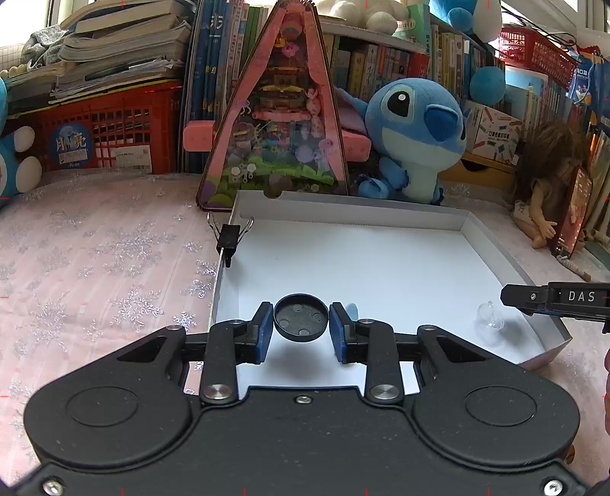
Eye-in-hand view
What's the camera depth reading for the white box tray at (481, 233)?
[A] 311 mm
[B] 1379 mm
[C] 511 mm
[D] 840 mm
A

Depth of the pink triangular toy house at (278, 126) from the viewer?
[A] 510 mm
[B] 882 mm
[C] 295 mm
C

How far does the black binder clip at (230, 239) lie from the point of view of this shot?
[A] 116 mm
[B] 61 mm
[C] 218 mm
C

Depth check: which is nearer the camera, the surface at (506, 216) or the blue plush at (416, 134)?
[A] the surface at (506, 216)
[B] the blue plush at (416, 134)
B

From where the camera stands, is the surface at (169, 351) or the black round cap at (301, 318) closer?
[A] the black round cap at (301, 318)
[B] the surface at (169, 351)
B

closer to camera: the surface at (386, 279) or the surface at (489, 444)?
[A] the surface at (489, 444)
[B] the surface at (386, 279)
A

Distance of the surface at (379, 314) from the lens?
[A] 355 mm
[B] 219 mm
B

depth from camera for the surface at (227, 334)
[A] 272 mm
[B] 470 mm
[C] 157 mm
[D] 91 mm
D

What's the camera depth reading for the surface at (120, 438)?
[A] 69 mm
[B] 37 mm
B

